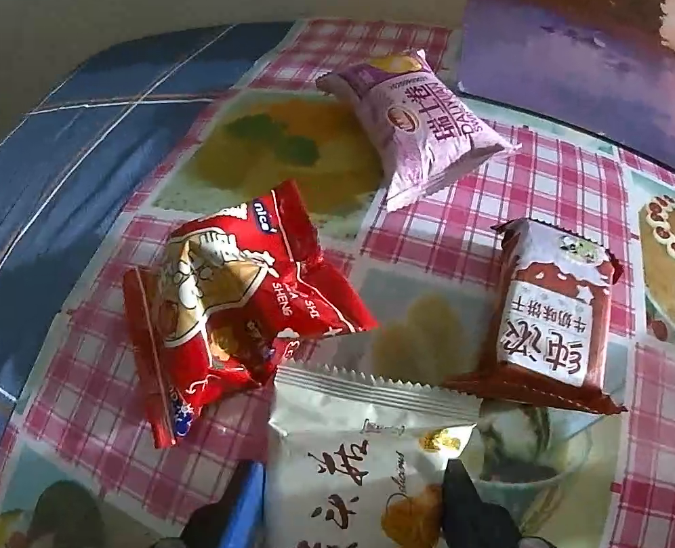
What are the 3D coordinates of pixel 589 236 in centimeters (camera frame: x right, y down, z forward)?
(11.8, -2.3, 17.2)

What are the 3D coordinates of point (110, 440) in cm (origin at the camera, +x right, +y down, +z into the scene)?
(-9.1, 6.1, 13.7)

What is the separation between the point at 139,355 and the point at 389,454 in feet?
0.30

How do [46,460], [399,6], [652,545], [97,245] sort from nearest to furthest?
[652,545]
[46,460]
[97,245]
[399,6]

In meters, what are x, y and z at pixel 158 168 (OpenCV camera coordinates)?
(-0.105, -0.067, 0.229)

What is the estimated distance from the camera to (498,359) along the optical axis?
119 millimetres

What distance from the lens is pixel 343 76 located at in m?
0.21

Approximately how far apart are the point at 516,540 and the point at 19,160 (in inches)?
16.70

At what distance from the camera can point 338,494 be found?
10.1cm

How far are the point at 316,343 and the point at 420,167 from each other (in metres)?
0.09

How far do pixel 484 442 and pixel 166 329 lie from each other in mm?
113

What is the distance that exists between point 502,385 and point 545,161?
0.14 m

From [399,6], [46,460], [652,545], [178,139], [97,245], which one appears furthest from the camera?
[399,6]

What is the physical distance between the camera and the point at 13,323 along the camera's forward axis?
0.18 m

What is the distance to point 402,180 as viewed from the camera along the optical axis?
17.2 centimetres

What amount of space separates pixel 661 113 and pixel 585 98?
5.1 cm

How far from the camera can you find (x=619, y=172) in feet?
0.65

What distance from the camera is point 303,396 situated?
0.407ft

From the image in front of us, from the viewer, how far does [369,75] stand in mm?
194

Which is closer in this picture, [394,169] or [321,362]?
[321,362]

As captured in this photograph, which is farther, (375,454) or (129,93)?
(129,93)

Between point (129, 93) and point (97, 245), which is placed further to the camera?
point (129, 93)

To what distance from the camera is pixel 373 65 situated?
198mm
